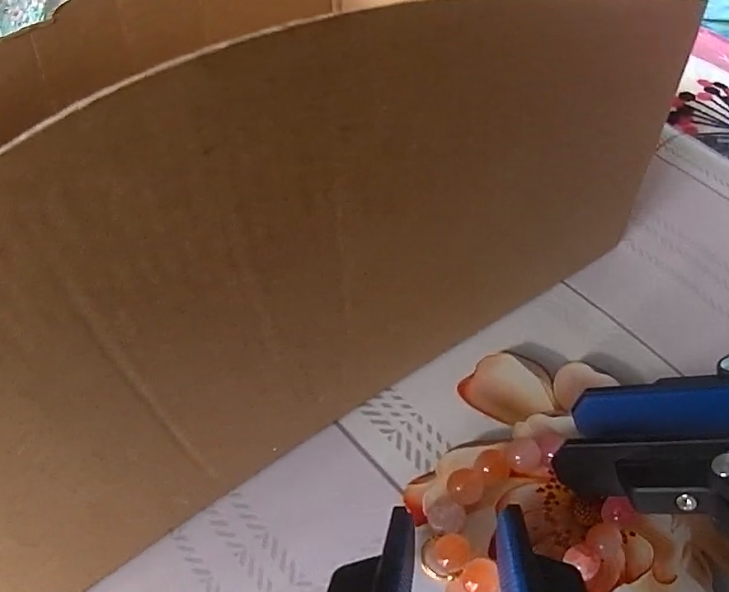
> What's the range from the camera to point (272, 187)? Measure in centimeters. Number only.
7.9
> What distance separates point (568, 331) from point (331, 262)? Measure in centimeters. Number only.
10.0
> what is distance of point (568, 331) to the camera
Measure in centimeters. Number only.
16.3
> distance camera point (282, 303)
Measure in centimeters. Number only.
9.9
> Can you measure point (46, 542) to point (272, 187)? Measure in centimeters. Number only.
9.4
> What's the straight distance from point (282, 303) over to point (53, 455)? Measure in centimeters. Number only.
5.5
> How far does the camera sit from point (331, 262)? Measure in centimeters. Number only.
10.0
